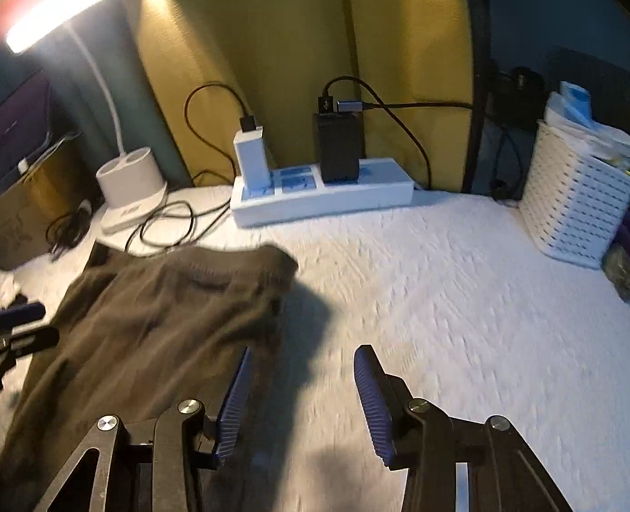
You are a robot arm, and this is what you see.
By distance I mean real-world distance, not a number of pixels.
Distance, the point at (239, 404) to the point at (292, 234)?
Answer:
~0.190 metres
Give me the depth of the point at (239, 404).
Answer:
~0.086 metres
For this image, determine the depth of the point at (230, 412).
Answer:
~0.077 metres
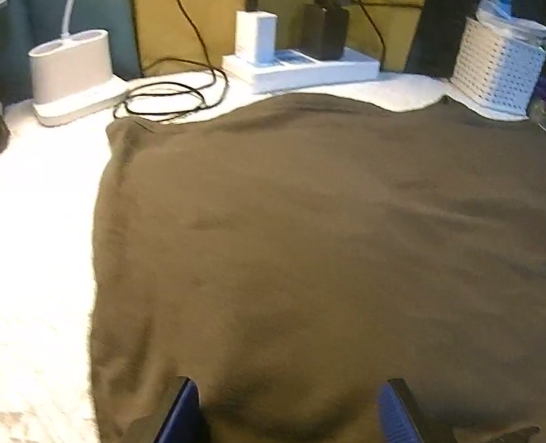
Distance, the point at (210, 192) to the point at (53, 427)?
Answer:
~0.155 metres
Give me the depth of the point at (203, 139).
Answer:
~0.268 metres
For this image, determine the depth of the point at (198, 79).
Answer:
~0.399 metres
